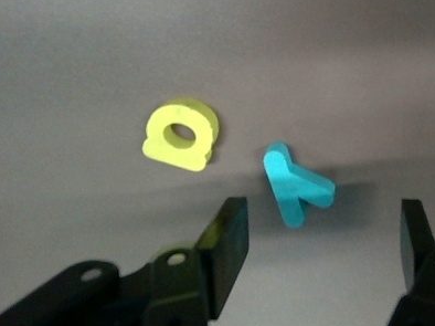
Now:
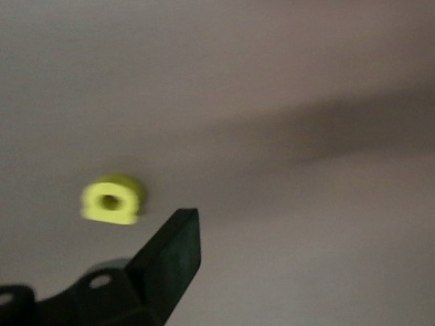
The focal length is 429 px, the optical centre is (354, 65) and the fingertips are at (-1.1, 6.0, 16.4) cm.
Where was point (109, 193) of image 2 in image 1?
[180, 122]
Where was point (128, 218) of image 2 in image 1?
[199, 162]
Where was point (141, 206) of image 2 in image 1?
[213, 148]
